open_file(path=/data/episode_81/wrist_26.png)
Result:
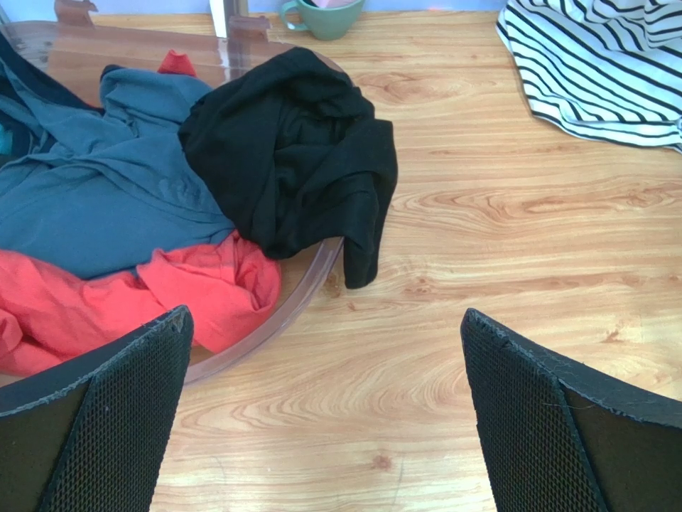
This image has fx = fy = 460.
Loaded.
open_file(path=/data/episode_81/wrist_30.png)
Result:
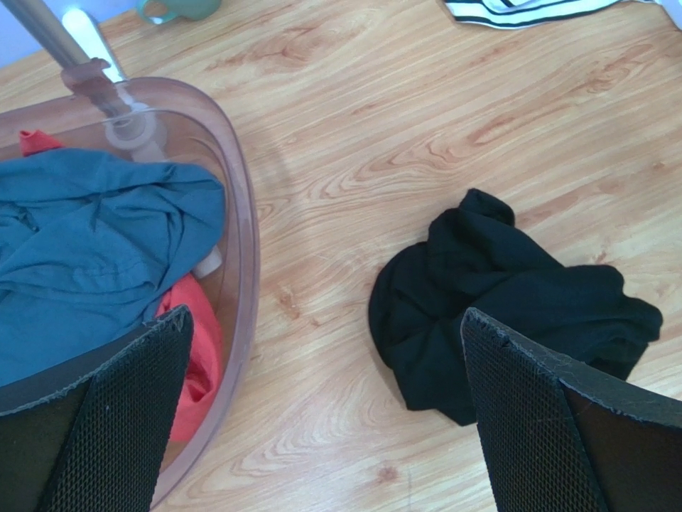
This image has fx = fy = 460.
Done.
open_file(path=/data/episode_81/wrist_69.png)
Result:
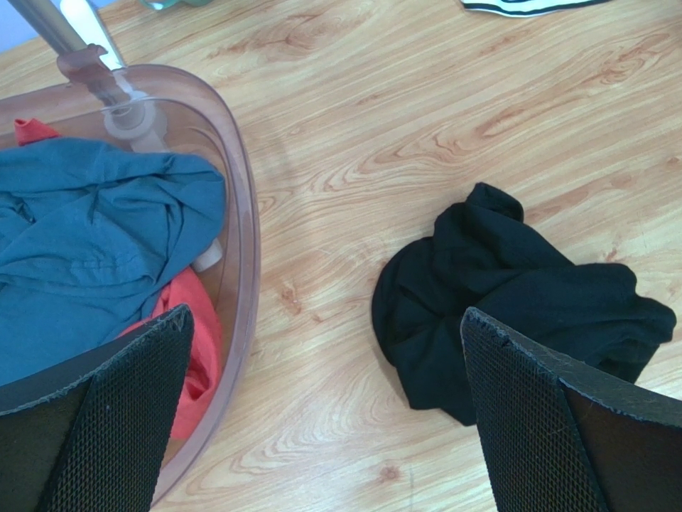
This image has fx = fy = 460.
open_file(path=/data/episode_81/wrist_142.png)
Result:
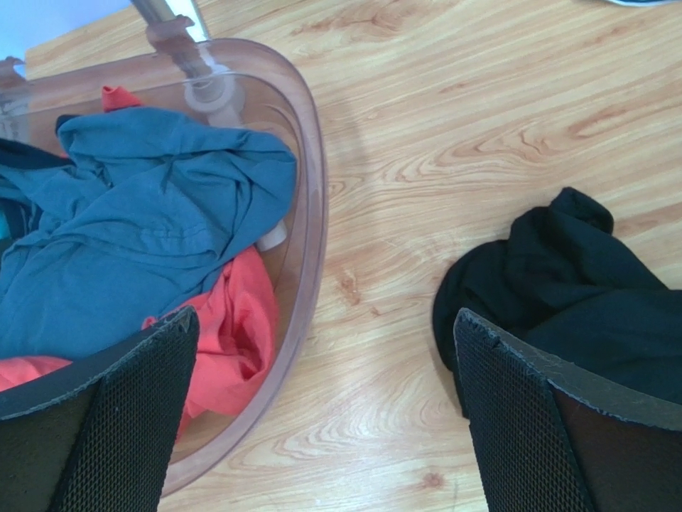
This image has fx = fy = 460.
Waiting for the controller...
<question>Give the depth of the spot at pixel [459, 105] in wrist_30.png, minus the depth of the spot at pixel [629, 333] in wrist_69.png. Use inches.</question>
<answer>6.0</answer>
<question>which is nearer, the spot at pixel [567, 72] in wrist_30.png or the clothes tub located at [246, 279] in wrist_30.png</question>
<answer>clothes tub located at [246, 279] in wrist_30.png</answer>
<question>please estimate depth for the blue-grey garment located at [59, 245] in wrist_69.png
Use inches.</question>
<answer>15.2</answer>
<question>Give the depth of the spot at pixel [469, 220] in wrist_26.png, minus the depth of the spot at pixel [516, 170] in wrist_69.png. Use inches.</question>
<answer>3.1</answer>
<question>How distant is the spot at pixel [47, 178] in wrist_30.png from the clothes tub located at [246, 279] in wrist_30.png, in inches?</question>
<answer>9.0</answer>
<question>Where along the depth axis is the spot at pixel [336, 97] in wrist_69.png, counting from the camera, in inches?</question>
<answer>18.7</answer>
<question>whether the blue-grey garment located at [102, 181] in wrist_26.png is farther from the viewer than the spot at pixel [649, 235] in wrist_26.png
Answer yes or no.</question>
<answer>no</answer>
